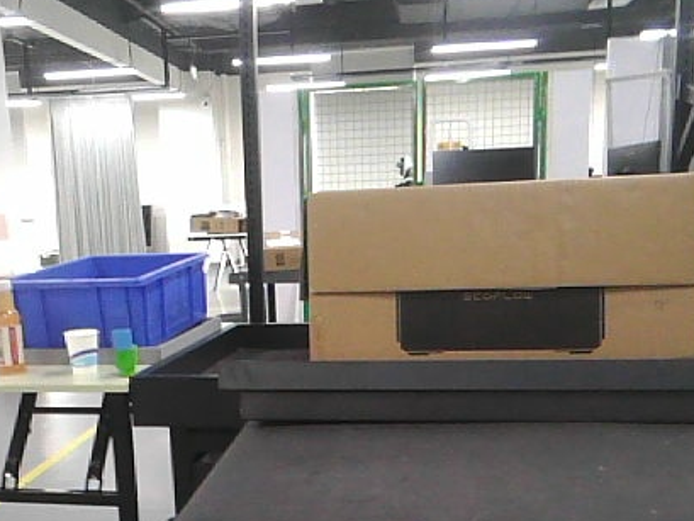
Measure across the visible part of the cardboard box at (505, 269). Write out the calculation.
Real size ≈ 22.4 cm
Opposite edges: (505, 183), (506, 356)
Apparent size = √((506 - 505)² + (356 - 183)²) = 173 px
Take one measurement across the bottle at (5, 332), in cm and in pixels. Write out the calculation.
Real size ≈ 21.2 cm
Opposite edges: (0, 278), (10, 373)
Apparent size = √((10 - 0)² + (373 - 278)²) = 96 px
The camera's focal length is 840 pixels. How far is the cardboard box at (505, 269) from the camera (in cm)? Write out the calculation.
Depth = focal length × real size / apparent size = 840 × 22.4 / 173 = 108.8 cm
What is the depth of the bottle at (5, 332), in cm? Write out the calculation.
Depth = focal length × real size / apparent size = 840 × 21.2 / 96 = 185.5 cm
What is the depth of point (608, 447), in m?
0.96
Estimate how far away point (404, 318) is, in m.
1.12
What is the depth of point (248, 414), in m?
1.15
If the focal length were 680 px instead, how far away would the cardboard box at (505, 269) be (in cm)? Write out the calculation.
Depth = focal length × real size / apparent size = 680 × 22.4 / 173 = 88.0 cm
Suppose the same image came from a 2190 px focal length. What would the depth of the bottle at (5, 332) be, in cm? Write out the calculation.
Depth = focal length × real size / apparent size = 2190 × 21.2 / 96 = 483.6 cm
